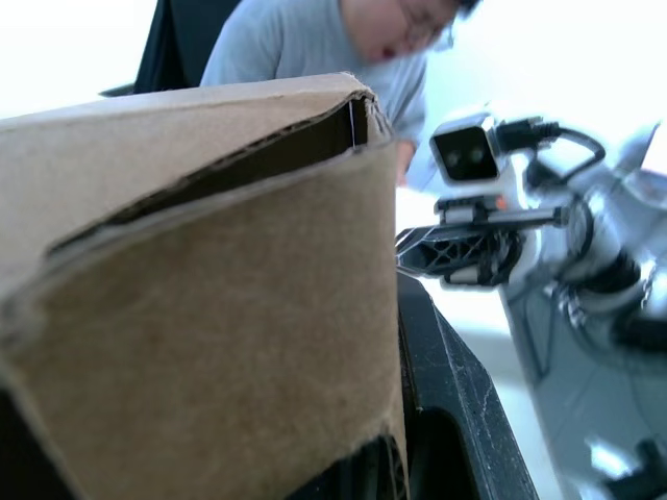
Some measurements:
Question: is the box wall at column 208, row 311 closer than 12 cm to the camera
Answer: Yes.

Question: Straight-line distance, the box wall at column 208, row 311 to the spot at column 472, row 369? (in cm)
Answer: Estimated: 4.2 cm.

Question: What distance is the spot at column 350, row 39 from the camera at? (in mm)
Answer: The spot at column 350, row 39 sits about 782 mm away.

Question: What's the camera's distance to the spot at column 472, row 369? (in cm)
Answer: 6.6 cm or so.

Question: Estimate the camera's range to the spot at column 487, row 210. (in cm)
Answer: 24.9 cm or so.

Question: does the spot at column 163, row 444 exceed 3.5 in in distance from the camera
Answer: No.

